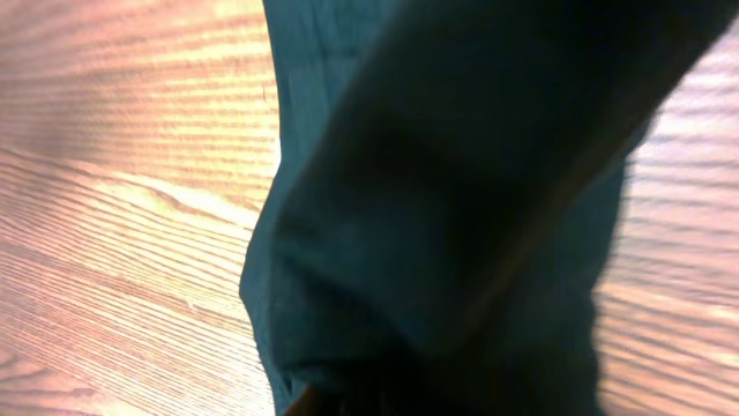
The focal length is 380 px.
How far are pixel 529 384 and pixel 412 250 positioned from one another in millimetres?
86

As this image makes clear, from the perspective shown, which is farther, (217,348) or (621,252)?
(217,348)

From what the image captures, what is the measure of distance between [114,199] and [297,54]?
0.523ft

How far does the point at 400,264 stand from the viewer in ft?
0.618

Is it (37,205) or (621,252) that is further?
(37,205)

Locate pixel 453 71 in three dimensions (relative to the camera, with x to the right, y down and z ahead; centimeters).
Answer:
(4.1, -6.4, 17.6)

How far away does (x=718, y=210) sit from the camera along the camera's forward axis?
15.4 centimetres

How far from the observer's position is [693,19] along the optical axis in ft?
0.494

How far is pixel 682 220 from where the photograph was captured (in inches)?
6.21

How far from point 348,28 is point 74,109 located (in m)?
0.199

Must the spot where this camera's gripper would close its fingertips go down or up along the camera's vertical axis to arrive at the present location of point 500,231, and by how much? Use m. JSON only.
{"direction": "up", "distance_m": 0.023}

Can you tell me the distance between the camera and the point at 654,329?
0.165 metres

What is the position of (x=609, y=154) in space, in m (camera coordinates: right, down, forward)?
(0.106, -0.023, 0.161)

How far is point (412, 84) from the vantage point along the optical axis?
0.181 meters

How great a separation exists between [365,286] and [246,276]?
78 mm

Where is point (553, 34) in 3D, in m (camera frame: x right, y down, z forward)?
(0.083, -0.076, 0.165)

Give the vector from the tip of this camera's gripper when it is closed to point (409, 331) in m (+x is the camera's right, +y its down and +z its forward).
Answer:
(0.021, 0.026, 0.089)

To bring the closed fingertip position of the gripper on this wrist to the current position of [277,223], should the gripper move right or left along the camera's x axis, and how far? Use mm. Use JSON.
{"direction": "left", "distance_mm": 49}

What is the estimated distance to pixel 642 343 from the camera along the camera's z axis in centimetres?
16.7

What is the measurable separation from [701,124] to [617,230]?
53mm

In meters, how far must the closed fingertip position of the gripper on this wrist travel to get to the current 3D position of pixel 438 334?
0.098

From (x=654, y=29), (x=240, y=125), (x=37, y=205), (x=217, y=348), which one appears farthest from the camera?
(x=37, y=205)

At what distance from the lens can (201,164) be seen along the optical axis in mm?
226

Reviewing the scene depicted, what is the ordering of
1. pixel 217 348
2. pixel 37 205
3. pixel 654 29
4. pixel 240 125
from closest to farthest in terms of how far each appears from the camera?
pixel 654 29 < pixel 240 125 < pixel 217 348 < pixel 37 205

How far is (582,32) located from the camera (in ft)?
0.530

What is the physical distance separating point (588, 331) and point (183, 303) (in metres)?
0.232
